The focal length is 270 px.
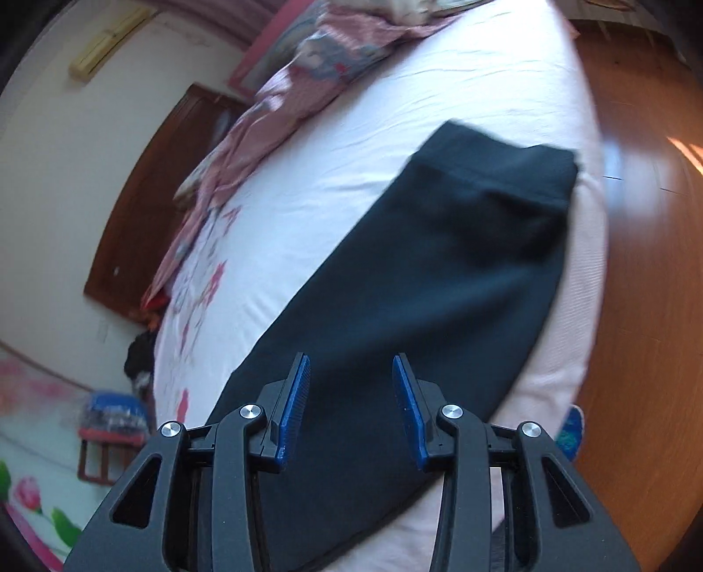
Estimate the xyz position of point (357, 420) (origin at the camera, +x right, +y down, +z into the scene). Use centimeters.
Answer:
(0.5, 8.1, 16.5)

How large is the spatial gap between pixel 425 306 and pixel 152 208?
2.017 metres

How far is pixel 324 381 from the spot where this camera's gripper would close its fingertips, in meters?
0.066

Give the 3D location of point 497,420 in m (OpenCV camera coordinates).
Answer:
(0.076, 0.064, 0.114)

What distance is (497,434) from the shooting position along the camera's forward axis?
0.219ft

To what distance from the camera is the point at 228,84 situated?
1391 millimetres

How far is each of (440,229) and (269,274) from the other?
0.811 feet

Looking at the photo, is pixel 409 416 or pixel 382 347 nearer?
pixel 409 416

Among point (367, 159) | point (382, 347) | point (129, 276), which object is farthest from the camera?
point (129, 276)

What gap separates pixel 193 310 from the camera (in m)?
0.647

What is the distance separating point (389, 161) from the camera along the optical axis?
25.6 cm

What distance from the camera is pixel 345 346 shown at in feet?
0.623

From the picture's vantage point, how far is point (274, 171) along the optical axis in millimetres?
563

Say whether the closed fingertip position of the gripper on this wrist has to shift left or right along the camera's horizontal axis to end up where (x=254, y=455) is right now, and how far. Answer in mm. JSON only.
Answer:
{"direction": "left", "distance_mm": 26}

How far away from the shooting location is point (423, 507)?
11.6 centimetres

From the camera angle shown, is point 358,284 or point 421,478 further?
point 358,284

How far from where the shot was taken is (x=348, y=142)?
1.124 ft

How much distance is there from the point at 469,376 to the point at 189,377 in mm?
547

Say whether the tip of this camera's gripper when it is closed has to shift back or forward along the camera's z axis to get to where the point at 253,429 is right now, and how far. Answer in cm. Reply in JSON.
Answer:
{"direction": "back", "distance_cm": 6.1}

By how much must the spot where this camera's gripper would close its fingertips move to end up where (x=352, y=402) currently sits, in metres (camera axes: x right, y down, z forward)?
(0.001, 0.034, 0.043)

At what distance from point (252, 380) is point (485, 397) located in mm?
205

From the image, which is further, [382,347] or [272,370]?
[272,370]

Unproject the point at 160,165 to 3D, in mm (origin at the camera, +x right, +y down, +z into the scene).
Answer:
(-1346, -929, 1424)

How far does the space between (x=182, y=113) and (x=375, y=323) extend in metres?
2.255

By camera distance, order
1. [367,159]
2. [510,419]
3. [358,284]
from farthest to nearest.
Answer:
1. [367,159]
2. [358,284]
3. [510,419]

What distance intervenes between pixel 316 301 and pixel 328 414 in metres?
0.095

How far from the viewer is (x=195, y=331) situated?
0.561 m
